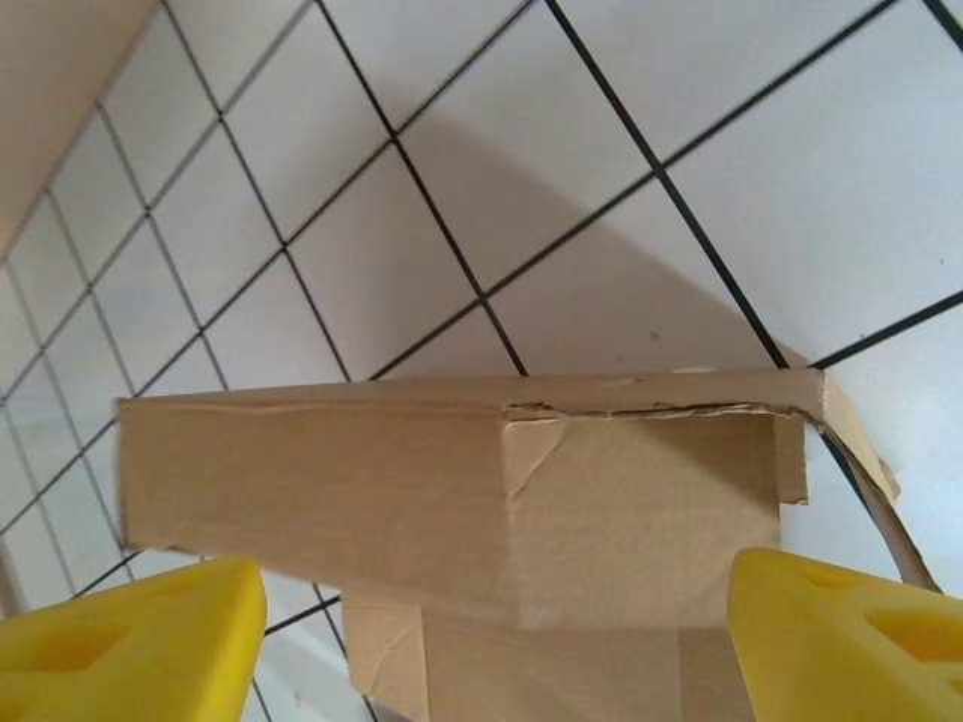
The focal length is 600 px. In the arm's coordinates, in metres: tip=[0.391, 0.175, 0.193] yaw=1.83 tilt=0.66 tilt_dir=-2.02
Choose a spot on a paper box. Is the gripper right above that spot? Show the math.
Paper box: at (549, 503)
Spot straight below the gripper: (577, 525)
Error right in the image ≈ -0.006 m
Error up in the image ≈ 0.005 m
Image right, in the arm's axes = (cos(yaw), sin(yaw)) = (cos(1.83), sin(1.83)) = (-0.256, 0.967)
Image up, in the arm's axes = (-sin(yaw), cos(yaw)) = (-0.967, -0.256)
Move = error right · image right + error up · image up = -0.006 · (-0.256, 0.967) + 0.005 · (-0.967, -0.256) = (-0.003, -0.007) m
Target = tip + move = (0.391, 0.175) + (-0.003, -0.007) = (0.388, 0.168) m
Distance to move = √((-0.003)² + (-0.007)²) = 0.008 m
Lined up (within 0.02 m)? 0.008 < 0.02, so yes
